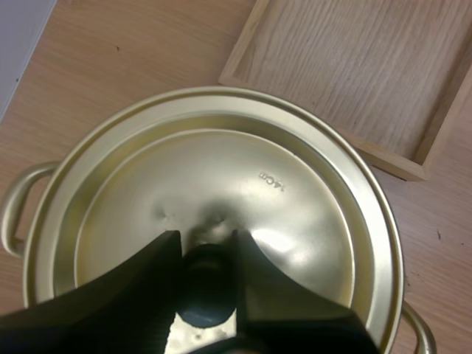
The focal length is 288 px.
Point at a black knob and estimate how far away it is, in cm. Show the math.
Pixel: (208, 291)
Endpoints: (206, 244), (206, 327)
Size in the image = 327 - 244 = 83 px
Actual size ≈ 3.4 cm
Depth = focal length × actual size / size in the image = 288 × 3.4 / 83 = 11.8 cm
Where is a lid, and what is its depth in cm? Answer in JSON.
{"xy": [222, 178], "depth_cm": 14.0}
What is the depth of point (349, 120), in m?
0.213
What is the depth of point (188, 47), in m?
0.222
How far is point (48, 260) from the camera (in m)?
0.129
